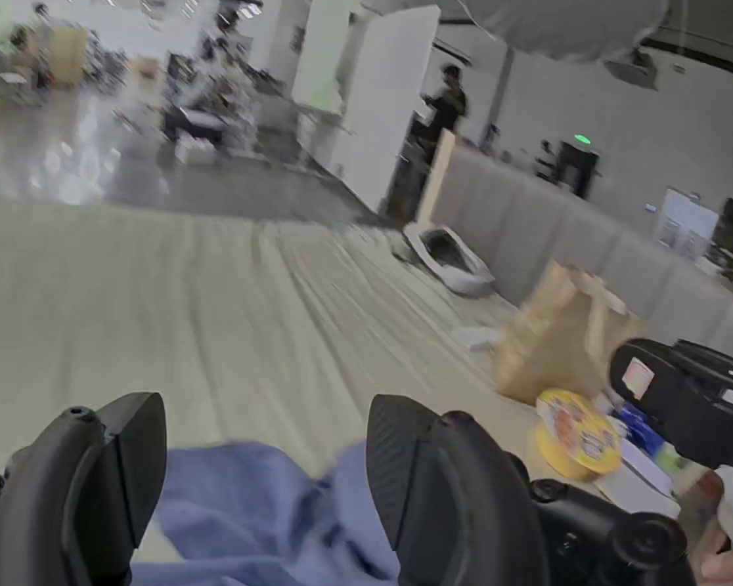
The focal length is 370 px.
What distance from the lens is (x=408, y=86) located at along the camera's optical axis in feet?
8.679

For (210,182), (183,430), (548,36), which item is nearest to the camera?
(183,430)

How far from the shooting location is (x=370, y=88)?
3.178 m

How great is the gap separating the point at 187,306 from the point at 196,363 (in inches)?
5.37

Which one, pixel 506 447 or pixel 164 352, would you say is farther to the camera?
pixel 506 447

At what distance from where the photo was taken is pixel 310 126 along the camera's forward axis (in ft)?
14.176

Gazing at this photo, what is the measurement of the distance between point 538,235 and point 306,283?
0.648 meters

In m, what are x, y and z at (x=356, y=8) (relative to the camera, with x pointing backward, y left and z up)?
(-3.395, -0.077, 3.147)

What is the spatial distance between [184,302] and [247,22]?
7.031 metres

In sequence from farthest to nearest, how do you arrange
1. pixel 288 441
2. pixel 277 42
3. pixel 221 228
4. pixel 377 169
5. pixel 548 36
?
1. pixel 277 42
2. pixel 377 169
3. pixel 548 36
4. pixel 221 228
5. pixel 288 441

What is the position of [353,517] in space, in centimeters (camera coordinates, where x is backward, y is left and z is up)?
(-37.0, 0.0, -24.6)

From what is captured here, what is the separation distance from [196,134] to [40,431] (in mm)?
3800

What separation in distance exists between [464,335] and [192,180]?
258.3 cm

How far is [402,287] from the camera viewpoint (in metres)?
0.935

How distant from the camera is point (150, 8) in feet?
14.765

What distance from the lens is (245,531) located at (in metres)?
0.315

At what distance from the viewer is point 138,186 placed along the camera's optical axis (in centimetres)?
220.4

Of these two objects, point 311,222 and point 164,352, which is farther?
point 311,222

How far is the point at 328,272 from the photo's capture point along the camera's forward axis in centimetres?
86.9

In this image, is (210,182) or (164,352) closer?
(164,352)

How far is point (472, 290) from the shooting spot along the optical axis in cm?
100.6

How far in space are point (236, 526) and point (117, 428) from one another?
31.8 centimetres

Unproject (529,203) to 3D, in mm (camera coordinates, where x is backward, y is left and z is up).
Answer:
(-990, -470, 231)
